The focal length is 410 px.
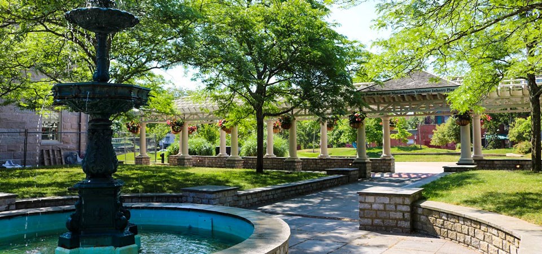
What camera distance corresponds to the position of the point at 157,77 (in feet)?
66.1

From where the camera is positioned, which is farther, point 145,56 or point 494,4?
point 145,56

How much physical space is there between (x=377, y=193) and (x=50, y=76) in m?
12.9

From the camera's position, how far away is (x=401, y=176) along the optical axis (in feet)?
68.9

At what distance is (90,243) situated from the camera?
5.64m

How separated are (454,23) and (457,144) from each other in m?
46.4

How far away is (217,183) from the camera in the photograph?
14641 millimetres

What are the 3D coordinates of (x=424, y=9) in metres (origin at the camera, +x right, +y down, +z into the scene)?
(3.66, -2.80, 9.80)

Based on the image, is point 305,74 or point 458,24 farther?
point 305,74

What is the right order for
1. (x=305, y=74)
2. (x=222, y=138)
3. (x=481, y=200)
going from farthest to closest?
1. (x=222, y=138)
2. (x=305, y=74)
3. (x=481, y=200)

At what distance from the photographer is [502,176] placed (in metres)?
12.7

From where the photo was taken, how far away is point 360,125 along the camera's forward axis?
2133 cm

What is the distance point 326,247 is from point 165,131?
169 feet

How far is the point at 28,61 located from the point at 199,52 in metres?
6.74

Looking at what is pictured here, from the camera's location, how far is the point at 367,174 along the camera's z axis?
826 inches

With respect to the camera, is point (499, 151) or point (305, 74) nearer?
point (305, 74)

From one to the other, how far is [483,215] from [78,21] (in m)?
7.00

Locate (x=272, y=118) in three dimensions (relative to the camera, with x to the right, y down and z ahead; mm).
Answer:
(93, -579, 27281)

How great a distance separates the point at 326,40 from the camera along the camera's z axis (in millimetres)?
16766

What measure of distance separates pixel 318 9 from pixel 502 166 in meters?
12.4

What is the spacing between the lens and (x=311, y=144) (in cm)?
6600

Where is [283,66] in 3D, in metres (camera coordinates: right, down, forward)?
(0.54, -2.56, 17.52)

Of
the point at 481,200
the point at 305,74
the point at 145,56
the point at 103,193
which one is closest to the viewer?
the point at 103,193
